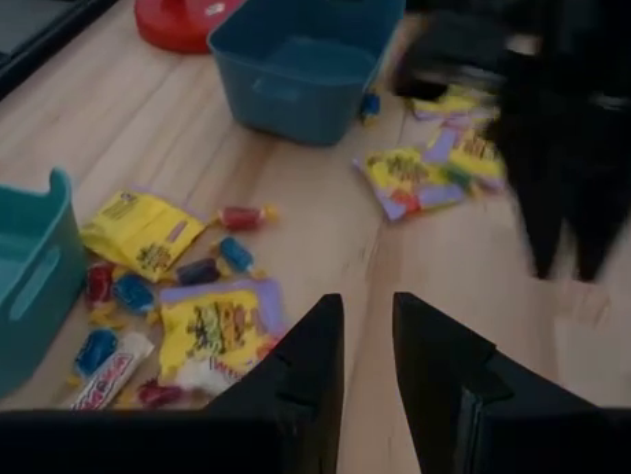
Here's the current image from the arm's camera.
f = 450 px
[request] Estimate the depth separation of the spot at pixel (306, 74) relative to the spot at pixel (157, 164). Measure in centimetres. Just the number.
[reply] 9.5
[request] What's the z-distance of the spot at pixel (166, 256) from the camera? Measure in centimetres. Just the number.
[reply] 32.8
[request] Find the depth of the spot at pixel (351, 396). Measure in centimetres. Just the number.
[reply] 28.2
[request] Distance of the spot at pixel (166, 256) relative to the spot at pixel (558, 48)? Measure in centimetres. Just the number.
[reply] 27.3
[request] Order the spot at pixel (365, 124) and the spot at pixel (558, 48) by distance to the camera: which is closest?
[reply] spot at pixel (558, 48)
[request] Say the depth of the spot at pixel (482, 370). Measure in centimetres. Just the number.
[reply] 6.7
[request] Give an estimate of the distance between the spot at pixel (482, 370) and the spot at pixel (351, 396). Measure in centimetres. Just the number.
[reply] 23.0
